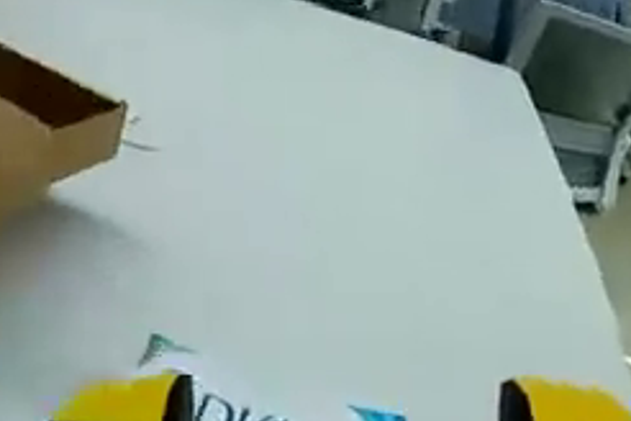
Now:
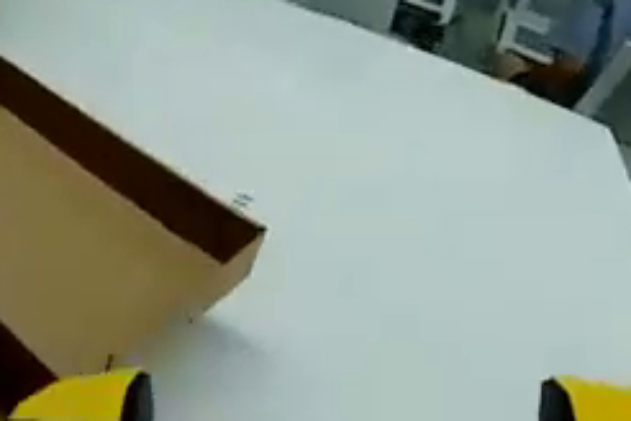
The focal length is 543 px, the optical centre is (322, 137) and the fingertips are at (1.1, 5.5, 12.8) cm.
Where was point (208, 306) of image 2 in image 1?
[73, 173]
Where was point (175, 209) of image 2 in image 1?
[56, 105]
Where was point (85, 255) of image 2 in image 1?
out of view
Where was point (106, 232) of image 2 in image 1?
out of view
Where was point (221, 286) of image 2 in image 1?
[86, 154]
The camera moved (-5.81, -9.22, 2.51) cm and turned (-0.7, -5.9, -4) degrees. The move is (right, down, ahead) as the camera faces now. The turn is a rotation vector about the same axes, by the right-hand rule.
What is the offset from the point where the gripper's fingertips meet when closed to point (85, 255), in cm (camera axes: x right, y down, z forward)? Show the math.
Match in image 1: out of view, so can't triangulate
Depth by eye ≈ 31.2 cm
Right of the camera ≈ -14.9 cm
Down from the camera ≈ 7.4 cm
From the fingertips = (right, down, depth) - fingertips = (-14.9, 7.4, 31.2) - (1.1, 5.5, 12.8) = (-16.0, 1.9, 18.4) cm
If I closed now, would that point be between the fingertips? no
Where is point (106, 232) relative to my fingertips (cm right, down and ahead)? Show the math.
Match in image 1: out of view, so can't triangulate
Depth by eye ≈ 33.9 cm
Right of the camera ≈ -14.5 cm
Down from the camera ≈ 6.3 cm
From the fingertips = (right, down, depth) - fingertips = (-14.5, 6.3, 33.9) - (1.1, 5.5, 12.8) = (-15.6, 0.8, 21.1) cm
If I closed now, would that point be between the fingertips? no
